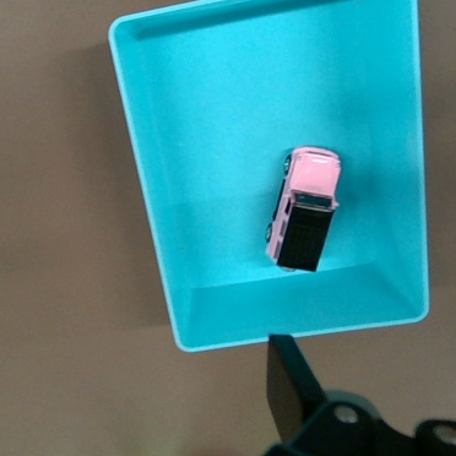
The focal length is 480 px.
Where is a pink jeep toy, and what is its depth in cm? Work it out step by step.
Position in the image: (297, 232)
Edge pixels: (288, 267), (320, 148)
Size in the image = sqrt((320 - 288)^2 + (267 - 148)^2) = 123 px
Actual size ≈ 12.7 cm
Distance = focal length * actual size / size in the image = 480 * 12.7 / 123 = 49.6 cm
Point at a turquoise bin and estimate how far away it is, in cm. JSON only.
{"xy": [237, 79], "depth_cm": 48.6}
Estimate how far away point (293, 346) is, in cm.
13.9
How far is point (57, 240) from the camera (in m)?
0.548
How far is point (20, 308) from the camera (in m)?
0.578
